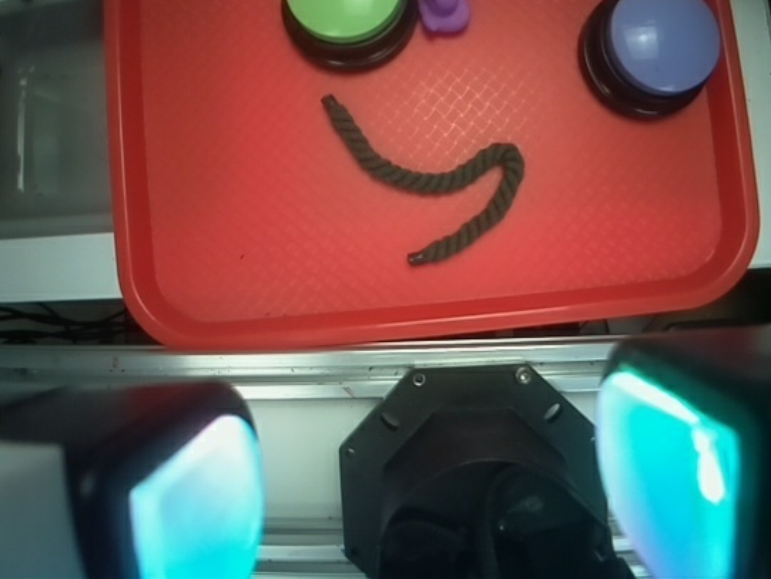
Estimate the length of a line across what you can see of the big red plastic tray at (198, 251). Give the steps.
True size ~ 40.9 cm
Opposite edges: (108, 128), (743, 99)
Apparent size = sqrt((743 - 108)**2 + (128 - 99)**2) = 636 px
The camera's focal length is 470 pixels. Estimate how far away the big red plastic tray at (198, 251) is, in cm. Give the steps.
Depth = focal length * true size / apparent size = 470 * 40.9 / 636 = 30.2 cm
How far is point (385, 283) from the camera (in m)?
0.296
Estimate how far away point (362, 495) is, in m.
0.250
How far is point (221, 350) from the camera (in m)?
0.284
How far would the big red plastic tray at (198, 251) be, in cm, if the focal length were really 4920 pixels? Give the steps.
Depth = focal length * true size / apparent size = 4920 * 40.9 / 636 = 316.4 cm
